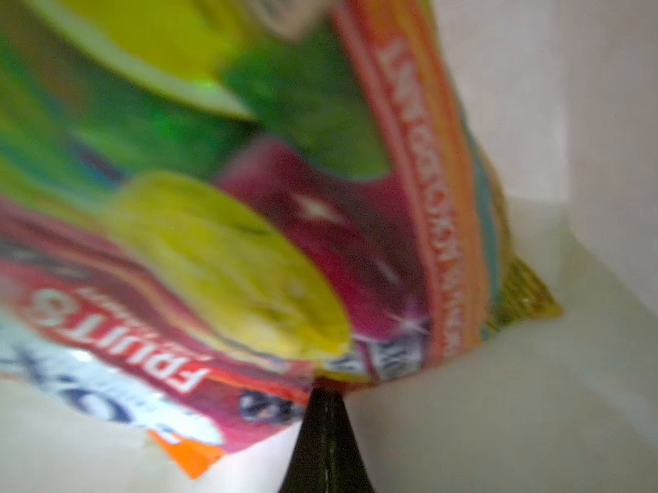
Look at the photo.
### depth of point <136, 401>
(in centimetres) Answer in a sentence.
The estimated depth of point <136, 401> from the camera is 7.8 centimetres.

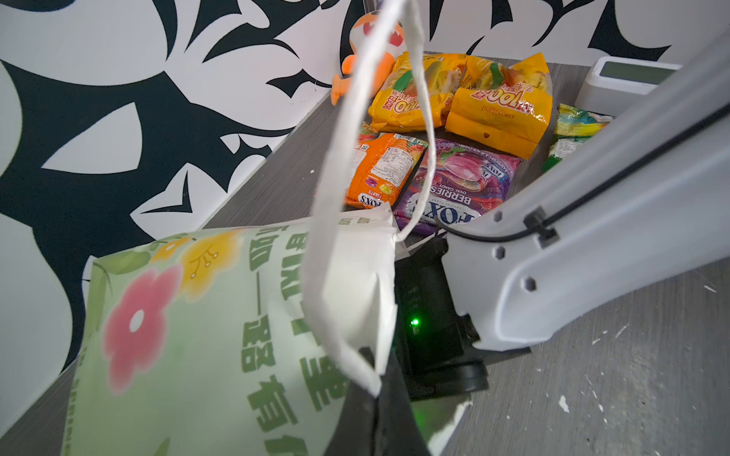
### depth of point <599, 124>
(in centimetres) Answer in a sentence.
The estimated depth of point <599, 124> from the camera is 32.9 centimetres.

